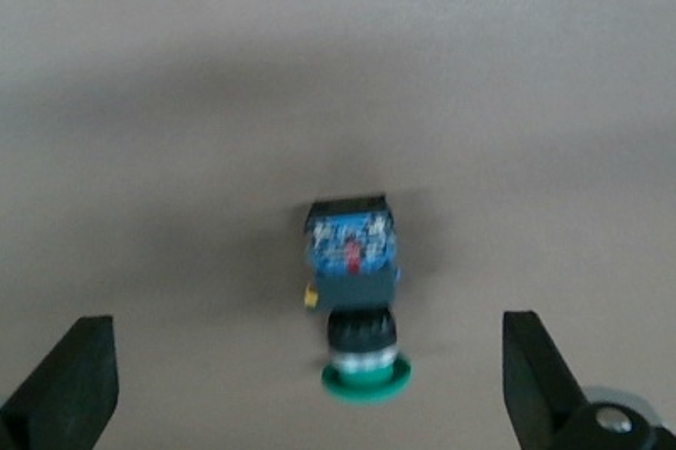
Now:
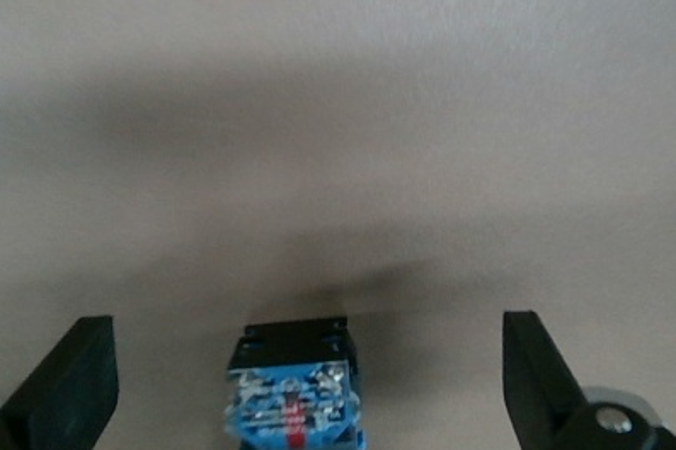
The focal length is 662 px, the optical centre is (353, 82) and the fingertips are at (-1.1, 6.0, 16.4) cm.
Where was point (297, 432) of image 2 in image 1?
[353, 263]
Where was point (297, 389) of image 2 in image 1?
[353, 234]
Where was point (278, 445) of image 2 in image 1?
[341, 272]
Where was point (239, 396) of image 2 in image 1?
[314, 239]
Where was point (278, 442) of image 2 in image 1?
[341, 270]
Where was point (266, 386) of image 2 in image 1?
[333, 231]
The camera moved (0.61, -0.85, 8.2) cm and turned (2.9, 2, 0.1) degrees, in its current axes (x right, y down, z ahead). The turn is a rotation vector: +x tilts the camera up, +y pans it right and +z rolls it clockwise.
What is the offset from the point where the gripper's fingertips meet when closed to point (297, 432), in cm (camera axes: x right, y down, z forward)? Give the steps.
In image 1: (353, 263)
Lens distortion: small
With the camera's turn undone = (353, 263) rotated by (-2.9, -2, -0.1) degrees = (330, 300)
Parallax in y = 300 - 432 = -132 px
Pixels from centre = 300 - 82 = 218 px
Depth = (focal length * move down - pixels from centre * move ahead) / parallax = (662 * (-0.85) - 218 * 8.2) / (-132) = (-562.7 - 1787.6) / (-132) = -2350.3 / (-132) = 17.8 cm
Right of the camera = (x - centre x) * depth / focal length = (297 - 353) * 17.8 / 662 = -1.5 cm
Down from the camera = (y - centre y) * depth / focal length = (432 - 82) * 17.8 / 662 = 9.4 cm
Offset = (right, down, depth) - fingertips = (-1.5, 9.4, 17.8) - (-1.1, 6.0, 16.4) = (-0.4, 3.4, 1.4) cm
Between the fingers? no
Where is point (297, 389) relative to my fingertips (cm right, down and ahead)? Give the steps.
In image 1: (353, 234)
Lens distortion: small
With the camera's turn undone = (353, 234) rotated by (-2.9, -2, -0.1) degrees = (330, 270)
Parallax in y = 270 - 389 = -119 px
Pixels from centre = 270 - 82 = 188 px
Depth = (focal length * move down - pixels from centre * move ahead) / parallax = (662 * (-0.85) - 188 * 8.2) / (-119) = (-562.7 - 1541.6) / (-119) = -2104.3 / (-119) = 17.7 cm
Right of the camera = (x - centre x) * depth / focal length = (297 - 353) * 17.7 / 662 = -1.5 cm
Down from the camera = (y - centre y) * depth / focal length = (389 - 82) * 17.7 / 662 = 8.2 cm
Offset = (right, down, depth) - fingertips = (-1.5, 8.2, 17.7) - (-1.1, 6.0, 16.4) = (-0.4, 2.2, 1.3) cm
Between the fingers? no
